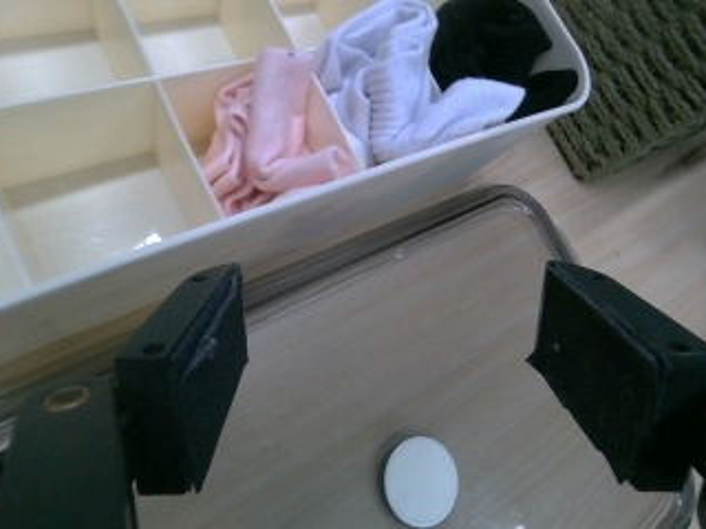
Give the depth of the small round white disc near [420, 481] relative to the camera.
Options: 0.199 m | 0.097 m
0.199 m

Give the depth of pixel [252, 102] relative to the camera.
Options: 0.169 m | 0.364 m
0.169 m

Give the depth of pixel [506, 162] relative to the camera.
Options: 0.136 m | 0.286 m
0.286 m

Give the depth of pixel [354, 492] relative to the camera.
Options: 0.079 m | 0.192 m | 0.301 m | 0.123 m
0.192 m

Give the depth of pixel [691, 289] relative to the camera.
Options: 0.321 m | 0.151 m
0.321 m

